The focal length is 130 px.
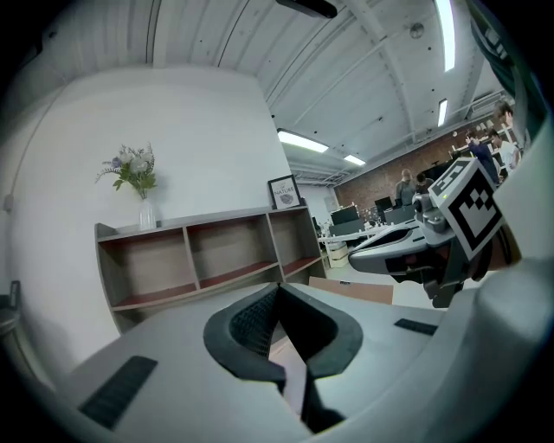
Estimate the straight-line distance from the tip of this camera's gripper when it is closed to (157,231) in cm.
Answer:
44.5

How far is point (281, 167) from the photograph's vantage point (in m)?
0.865

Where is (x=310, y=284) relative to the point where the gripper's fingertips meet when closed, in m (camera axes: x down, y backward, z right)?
(0.222, -0.421, 0.131)

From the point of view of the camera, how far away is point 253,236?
0.639m

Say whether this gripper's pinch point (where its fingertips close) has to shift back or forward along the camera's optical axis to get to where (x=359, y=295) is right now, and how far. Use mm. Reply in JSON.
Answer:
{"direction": "forward", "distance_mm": 235}

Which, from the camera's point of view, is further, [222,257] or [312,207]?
[312,207]

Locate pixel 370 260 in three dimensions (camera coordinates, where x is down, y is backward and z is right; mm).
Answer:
(49, -140, 113)

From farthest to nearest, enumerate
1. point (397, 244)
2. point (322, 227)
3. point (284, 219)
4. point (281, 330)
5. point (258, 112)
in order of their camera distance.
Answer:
point (322, 227) → point (258, 112) → point (284, 219) → point (281, 330) → point (397, 244)

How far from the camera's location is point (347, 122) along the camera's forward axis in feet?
7.427

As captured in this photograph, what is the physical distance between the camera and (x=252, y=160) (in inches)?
29.44

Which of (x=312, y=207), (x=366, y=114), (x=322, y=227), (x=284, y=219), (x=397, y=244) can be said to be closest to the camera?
(x=397, y=244)

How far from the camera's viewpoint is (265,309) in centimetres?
8.5

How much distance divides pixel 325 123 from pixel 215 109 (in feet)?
7.957

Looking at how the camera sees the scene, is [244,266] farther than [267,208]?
No

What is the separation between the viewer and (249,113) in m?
0.845

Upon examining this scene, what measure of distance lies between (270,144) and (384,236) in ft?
3.083

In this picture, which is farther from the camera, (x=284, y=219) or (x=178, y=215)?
(x=284, y=219)

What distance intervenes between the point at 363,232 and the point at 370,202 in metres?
3.483

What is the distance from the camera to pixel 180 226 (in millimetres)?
371

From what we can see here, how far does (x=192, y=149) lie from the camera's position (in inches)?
22.31

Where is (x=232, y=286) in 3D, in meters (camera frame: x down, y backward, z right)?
(0.289, -0.524, -0.200)

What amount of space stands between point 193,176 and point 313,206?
457.1 centimetres

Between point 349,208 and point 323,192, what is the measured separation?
271.1 cm

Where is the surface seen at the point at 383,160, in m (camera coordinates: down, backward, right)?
(-2.389, -4.086, 4.156)

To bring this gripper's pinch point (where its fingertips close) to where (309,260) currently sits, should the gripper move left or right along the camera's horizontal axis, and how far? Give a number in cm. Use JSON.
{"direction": "right", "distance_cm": 15.9}

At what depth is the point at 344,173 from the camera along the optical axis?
489.6 cm

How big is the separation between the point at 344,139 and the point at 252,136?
3222 mm
